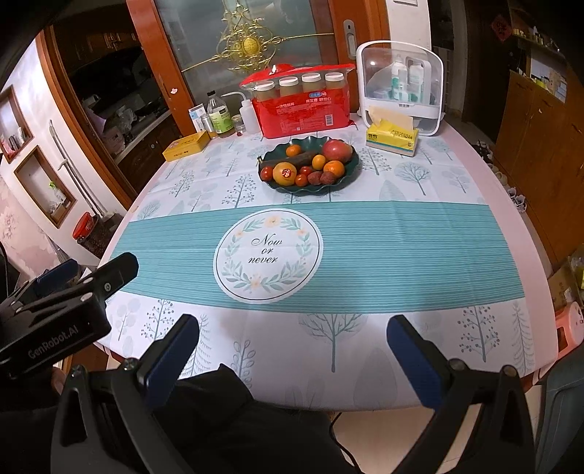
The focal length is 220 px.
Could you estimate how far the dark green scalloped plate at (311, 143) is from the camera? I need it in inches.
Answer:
Roughly 22.4 in
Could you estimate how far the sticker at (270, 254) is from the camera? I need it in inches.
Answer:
Roughly 15.5 in
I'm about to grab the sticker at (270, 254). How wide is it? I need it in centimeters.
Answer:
Roughly 20.8 cm
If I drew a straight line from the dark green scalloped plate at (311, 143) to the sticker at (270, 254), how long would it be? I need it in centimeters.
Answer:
Roughly 36.1 cm
